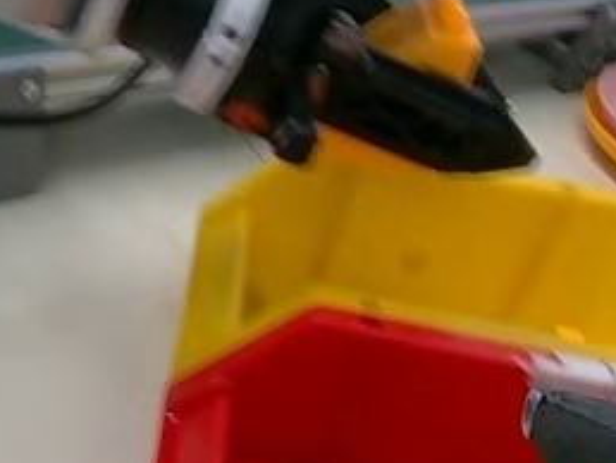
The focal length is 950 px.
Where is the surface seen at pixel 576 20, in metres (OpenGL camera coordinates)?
(0.182, 0.144, -0.715)

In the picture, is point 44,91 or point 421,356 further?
point 44,91

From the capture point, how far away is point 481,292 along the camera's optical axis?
0.424m

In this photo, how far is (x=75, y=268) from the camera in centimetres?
40.9

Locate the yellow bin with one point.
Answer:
(440, 249)

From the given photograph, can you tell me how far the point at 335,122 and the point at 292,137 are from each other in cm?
2.1

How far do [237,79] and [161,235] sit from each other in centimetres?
17.1

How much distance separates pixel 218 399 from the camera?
0.275m

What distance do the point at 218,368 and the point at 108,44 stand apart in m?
0.105

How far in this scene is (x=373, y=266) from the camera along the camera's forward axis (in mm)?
412

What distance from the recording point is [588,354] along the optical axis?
296 millimetres

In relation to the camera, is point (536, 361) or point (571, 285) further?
point (571, 285)

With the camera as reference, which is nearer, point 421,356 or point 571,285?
point 421,356

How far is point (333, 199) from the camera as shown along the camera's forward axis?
390 mm

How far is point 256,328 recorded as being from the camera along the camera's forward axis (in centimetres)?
28.2

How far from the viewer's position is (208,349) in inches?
11.66

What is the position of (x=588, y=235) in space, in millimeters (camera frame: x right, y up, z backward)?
(112, -3, -410)

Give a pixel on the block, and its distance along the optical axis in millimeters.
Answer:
(430,22), 304 millimeters

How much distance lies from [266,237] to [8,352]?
116mm
